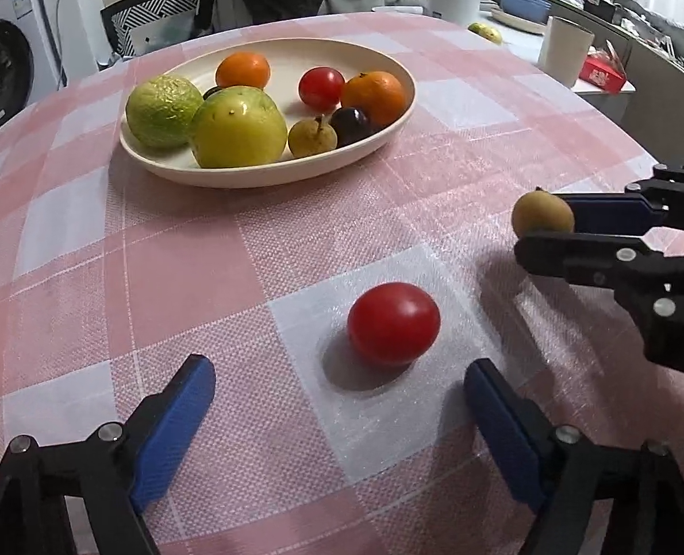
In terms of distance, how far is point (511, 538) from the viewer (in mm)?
94

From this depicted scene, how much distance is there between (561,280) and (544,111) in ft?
0.697

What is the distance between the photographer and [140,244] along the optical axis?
172 mm

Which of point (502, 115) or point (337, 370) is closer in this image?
point (337, 370)

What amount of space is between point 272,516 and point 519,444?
8.5 centimetres

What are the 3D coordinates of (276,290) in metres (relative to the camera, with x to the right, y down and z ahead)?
(-0.029, 0.006, 0.157)

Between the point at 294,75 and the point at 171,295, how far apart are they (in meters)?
0.227

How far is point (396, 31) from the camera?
0.393 meters

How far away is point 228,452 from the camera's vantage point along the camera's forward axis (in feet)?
0.378

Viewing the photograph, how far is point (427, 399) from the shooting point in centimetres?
12.9

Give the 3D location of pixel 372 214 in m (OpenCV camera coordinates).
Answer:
(0.016, -0.033, 0.184)

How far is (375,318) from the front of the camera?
0.394 ft

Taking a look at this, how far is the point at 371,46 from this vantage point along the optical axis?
347mm

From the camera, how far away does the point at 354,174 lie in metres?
0.203

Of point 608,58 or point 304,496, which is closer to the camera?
point 304,496

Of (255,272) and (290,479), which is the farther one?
(255,272)

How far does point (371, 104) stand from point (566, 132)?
0.629ft
